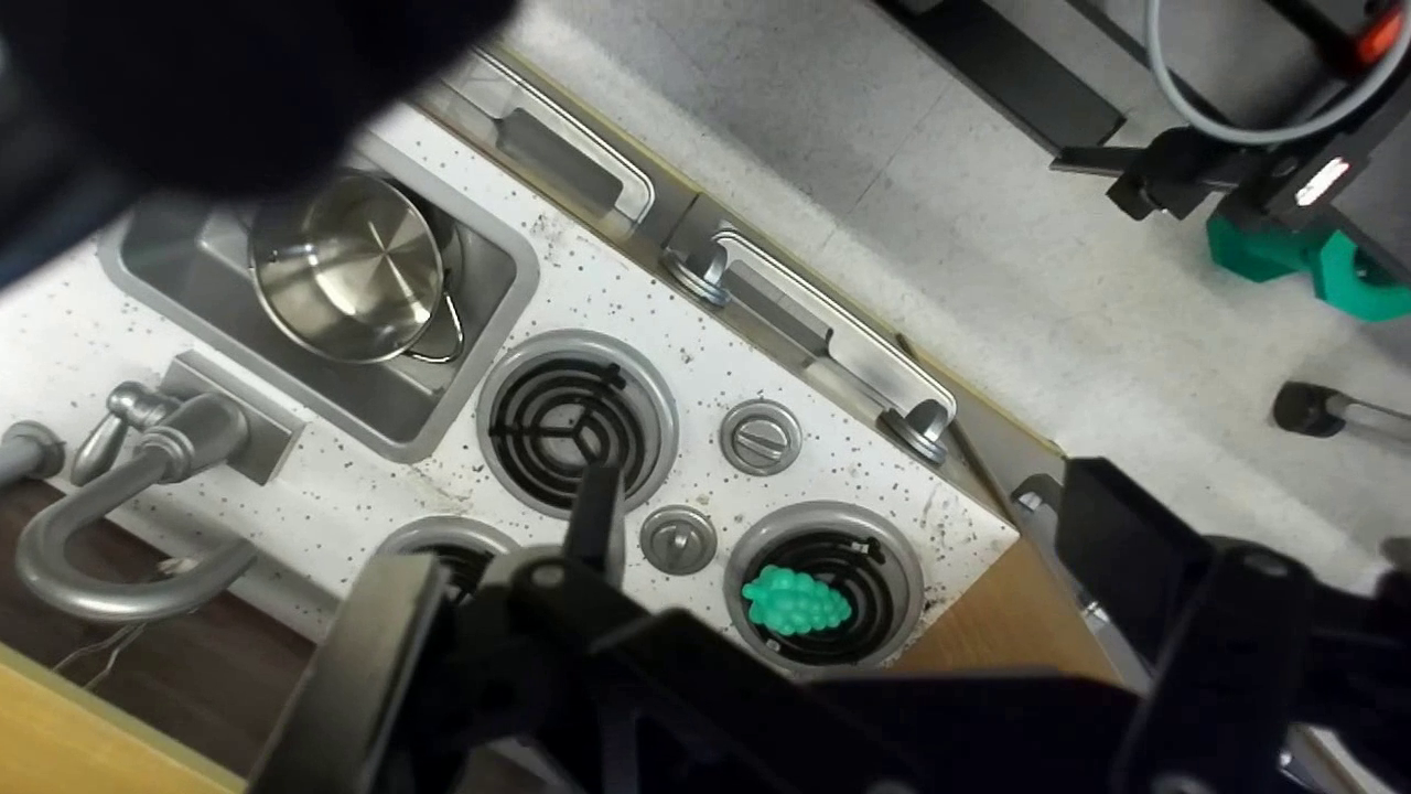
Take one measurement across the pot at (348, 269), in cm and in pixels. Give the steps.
Actual size ≈ 12.8 cm
Opposite edges: (264, 309), (433, 236)
Size in pixels = √((433 - 264)² + (309 - 236)²) = 184 px
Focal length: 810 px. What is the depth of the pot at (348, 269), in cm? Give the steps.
Distance = focal length × actual size / size in pixels = 810 × 12.8 / 184 = 56.3 cm
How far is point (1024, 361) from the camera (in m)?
1.084
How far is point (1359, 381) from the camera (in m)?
1.074
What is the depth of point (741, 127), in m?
1.024
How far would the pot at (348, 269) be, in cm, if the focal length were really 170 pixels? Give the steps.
Distance = focal length × actual size / size in pixels = 170 × 12.8 / 184 = 11.8 cm
